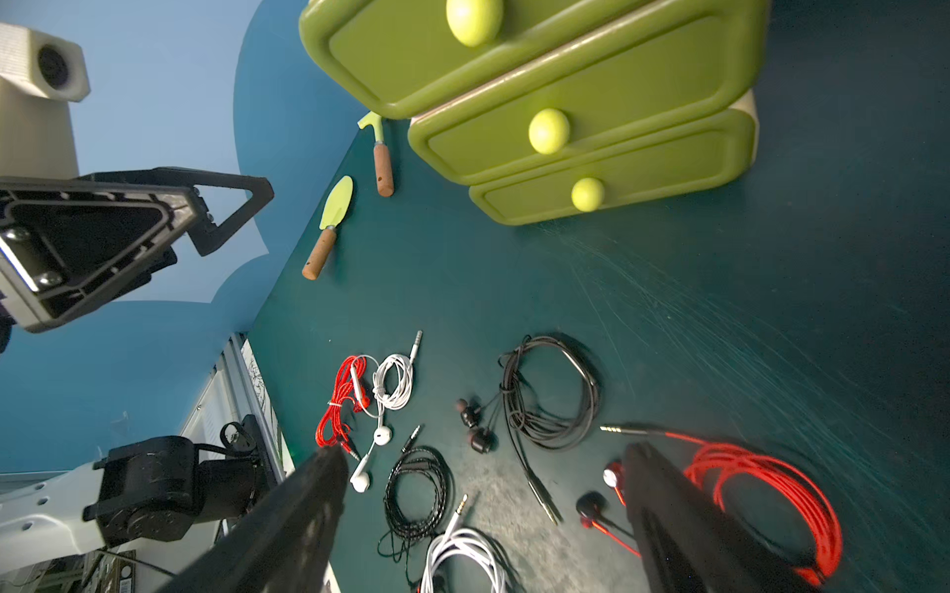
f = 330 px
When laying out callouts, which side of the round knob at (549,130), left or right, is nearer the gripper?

left

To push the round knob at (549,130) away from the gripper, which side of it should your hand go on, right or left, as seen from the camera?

left

